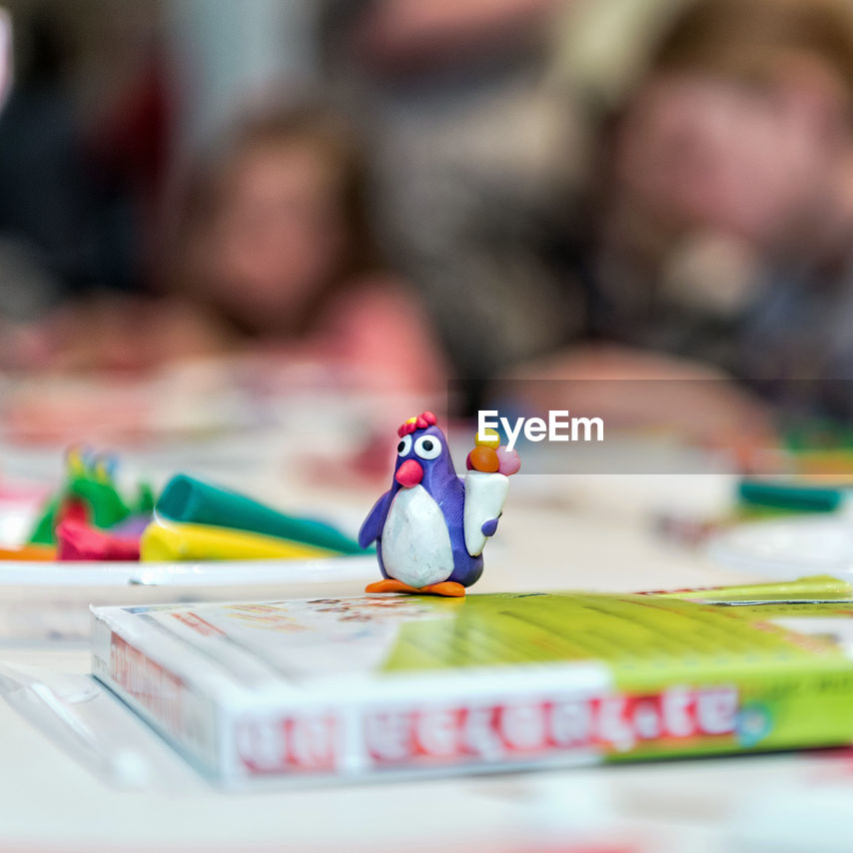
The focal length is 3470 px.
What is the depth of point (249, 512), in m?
1.195
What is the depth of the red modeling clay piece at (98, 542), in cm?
119.2
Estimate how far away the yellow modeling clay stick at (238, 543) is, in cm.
117.3
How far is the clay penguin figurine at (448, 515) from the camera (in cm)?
108.5
